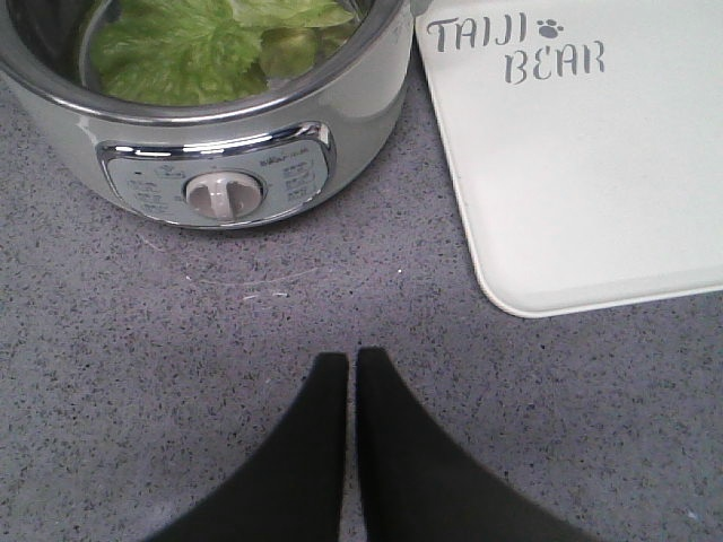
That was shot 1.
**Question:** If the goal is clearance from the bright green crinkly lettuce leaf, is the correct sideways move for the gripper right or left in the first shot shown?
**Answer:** right

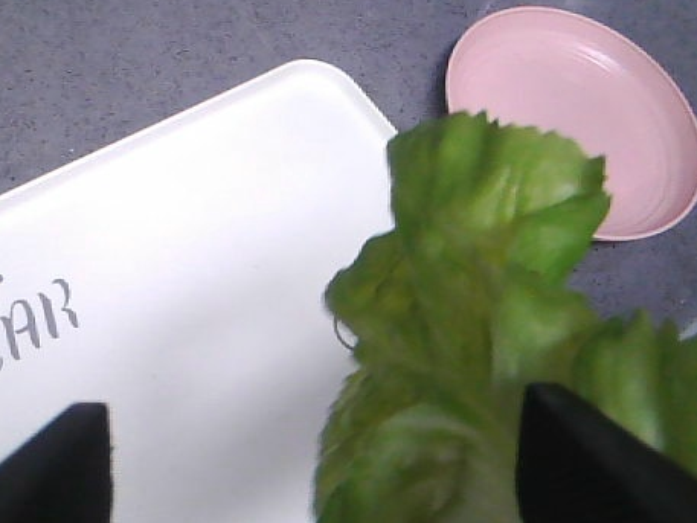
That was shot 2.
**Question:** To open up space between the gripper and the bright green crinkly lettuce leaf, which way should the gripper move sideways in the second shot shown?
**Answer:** left

